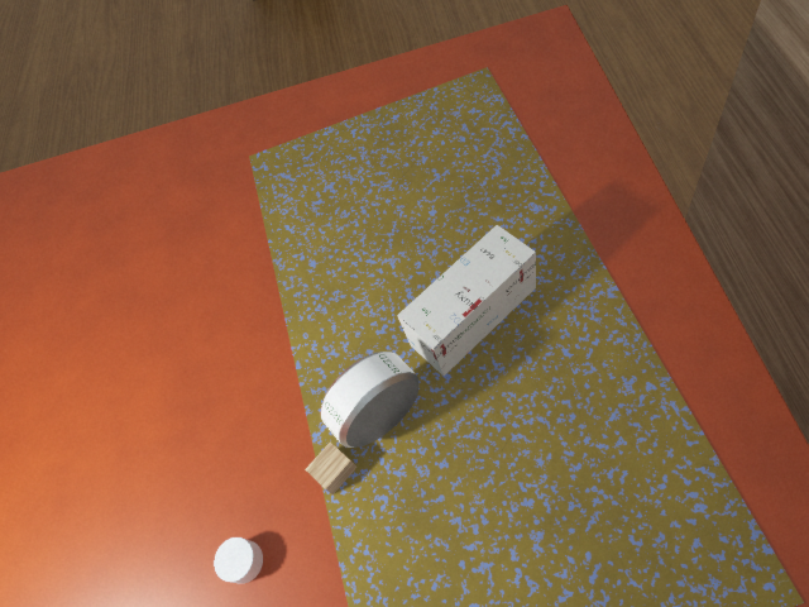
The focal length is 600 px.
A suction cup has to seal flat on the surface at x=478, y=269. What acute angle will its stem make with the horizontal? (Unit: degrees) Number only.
90

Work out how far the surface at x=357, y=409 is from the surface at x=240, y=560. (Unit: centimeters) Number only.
16.2

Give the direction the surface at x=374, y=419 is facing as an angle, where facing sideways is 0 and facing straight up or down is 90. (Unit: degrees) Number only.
0

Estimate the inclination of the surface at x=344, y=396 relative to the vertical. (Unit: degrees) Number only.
68

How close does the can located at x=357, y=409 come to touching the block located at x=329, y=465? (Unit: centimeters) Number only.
0.9

